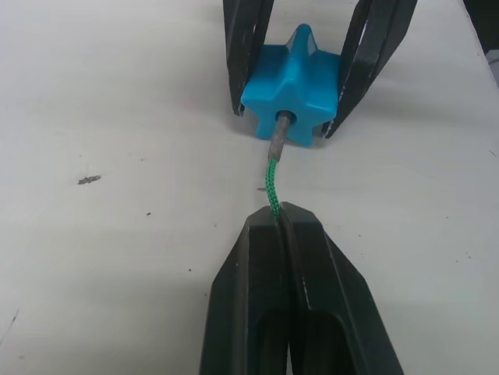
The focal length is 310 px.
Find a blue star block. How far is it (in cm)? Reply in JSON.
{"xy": [293, 80], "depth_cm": 9.1}
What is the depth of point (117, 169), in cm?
10.5
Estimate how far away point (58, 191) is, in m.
0.100
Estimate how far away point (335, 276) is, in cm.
6.4
